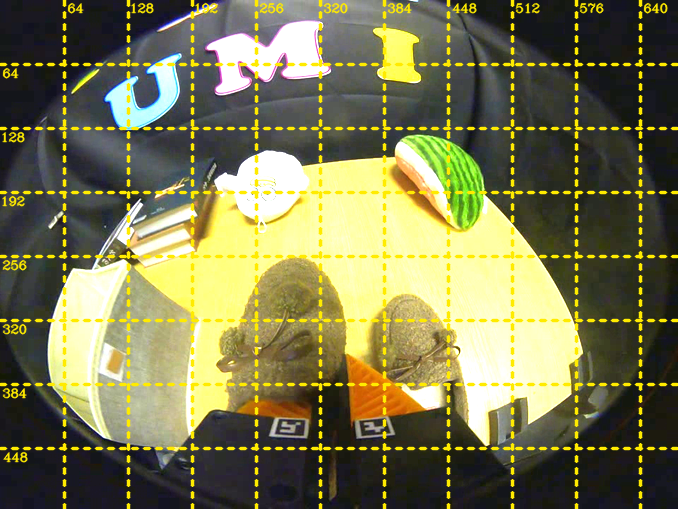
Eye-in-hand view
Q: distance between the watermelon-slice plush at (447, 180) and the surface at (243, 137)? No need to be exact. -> 25 inches
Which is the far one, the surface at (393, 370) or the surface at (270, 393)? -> the surface at (393, 370)
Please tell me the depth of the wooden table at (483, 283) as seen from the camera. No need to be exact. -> 13 inches
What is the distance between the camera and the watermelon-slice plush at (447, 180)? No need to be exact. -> 14 inches
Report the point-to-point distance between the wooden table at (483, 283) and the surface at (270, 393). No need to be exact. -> 14 inches
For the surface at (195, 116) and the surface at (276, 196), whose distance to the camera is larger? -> the surface at (195, 116)
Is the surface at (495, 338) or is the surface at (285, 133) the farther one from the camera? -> the surface at (285, 133)
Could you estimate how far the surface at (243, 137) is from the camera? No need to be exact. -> 24 inches
